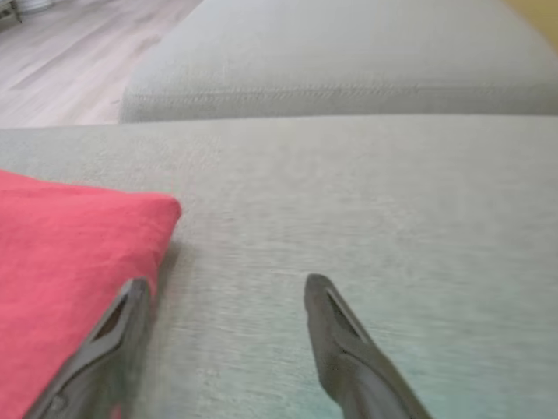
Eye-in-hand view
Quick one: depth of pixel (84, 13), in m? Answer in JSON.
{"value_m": 2.472}
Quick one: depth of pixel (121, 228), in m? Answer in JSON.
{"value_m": 0.140}
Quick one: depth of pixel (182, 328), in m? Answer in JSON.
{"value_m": 0.146}
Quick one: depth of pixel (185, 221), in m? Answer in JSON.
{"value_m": 0.202}
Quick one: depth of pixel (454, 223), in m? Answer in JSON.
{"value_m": 0.196}
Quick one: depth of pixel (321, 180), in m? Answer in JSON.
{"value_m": 0.231}
